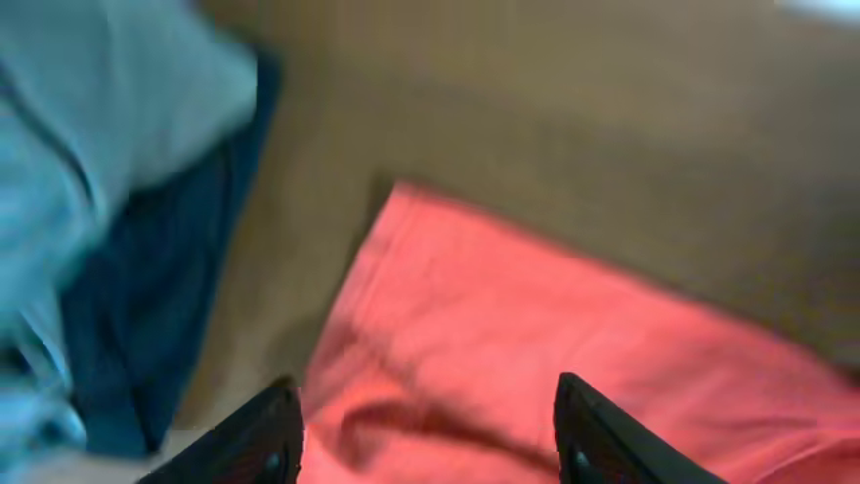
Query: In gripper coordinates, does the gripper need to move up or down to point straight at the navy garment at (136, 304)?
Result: You'd move down.
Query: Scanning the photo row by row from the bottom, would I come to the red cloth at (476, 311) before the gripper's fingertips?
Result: No.
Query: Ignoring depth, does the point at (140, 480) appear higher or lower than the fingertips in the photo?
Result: In the photo, the point at (140, 480) appears lower than the fingertips.
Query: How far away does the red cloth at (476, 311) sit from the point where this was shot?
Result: It's about 0.272 metres away.
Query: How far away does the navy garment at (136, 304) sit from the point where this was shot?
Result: It's about 0.209 metres away.
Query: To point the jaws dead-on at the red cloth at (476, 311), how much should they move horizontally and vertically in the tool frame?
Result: You'd move 0.029 metres to the right and 0.085 metres down.
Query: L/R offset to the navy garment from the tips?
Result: About 0.142 metres to the left, I think.
